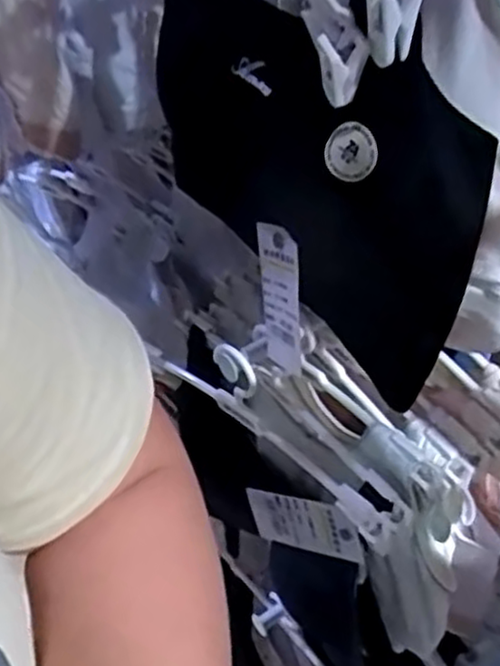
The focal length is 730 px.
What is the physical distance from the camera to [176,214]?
2.440ft

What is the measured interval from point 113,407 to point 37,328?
0.158 ft

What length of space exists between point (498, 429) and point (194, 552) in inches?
10.69

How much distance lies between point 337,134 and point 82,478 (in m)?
0.177

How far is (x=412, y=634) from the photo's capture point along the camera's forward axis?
563 mm

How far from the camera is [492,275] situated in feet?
1.184

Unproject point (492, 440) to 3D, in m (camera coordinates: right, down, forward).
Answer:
(0.167, 0.074, 0.504)

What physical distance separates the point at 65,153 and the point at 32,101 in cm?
4.8

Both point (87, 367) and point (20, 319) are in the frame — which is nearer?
point (20, 319)

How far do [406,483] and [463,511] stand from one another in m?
0.056

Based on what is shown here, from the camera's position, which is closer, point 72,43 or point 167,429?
point 167,429

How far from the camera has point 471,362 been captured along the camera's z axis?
551mm

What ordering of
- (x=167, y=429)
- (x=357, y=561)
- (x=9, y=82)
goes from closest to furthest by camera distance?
1. (x=167, y=429)
2. (x=357, y=561)
3. (x=9, y=82)

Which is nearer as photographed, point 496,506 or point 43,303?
point 43,303

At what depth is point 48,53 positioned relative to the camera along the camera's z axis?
0.557 m

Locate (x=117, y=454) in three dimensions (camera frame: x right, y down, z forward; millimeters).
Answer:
(-53, 48, 287)

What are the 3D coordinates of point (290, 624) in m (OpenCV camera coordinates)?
(0.039, 0.285, 0.714)

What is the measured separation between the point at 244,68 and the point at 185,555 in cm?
24.2

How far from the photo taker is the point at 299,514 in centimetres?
51.2

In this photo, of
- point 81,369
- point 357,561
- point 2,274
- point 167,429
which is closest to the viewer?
point 2,274

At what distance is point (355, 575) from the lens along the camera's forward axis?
502 mm

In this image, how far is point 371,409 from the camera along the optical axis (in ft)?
1.691

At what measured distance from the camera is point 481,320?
15.07 inches
